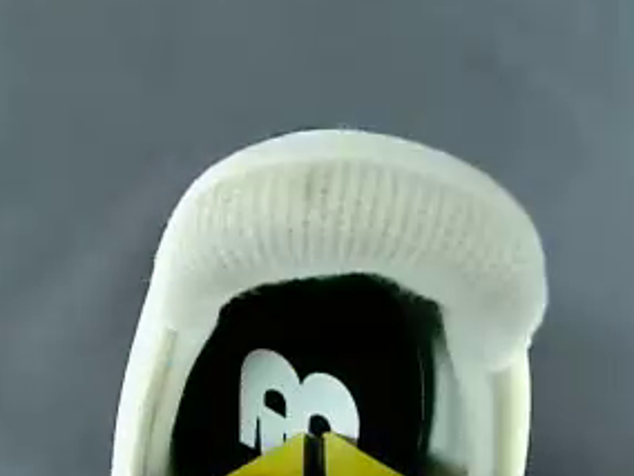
The depth of the spot at column 425, row 74 is 17.3 cm.
In camera coordinates, the spot at column 251, row 99 has a depth of 16.5 cm.
The distance between the lens and the spot at column 14, row 110 is 15.6 cm.
As far as I can tell, the spot at column 25, row 124 is 15.6 cm from the camera.
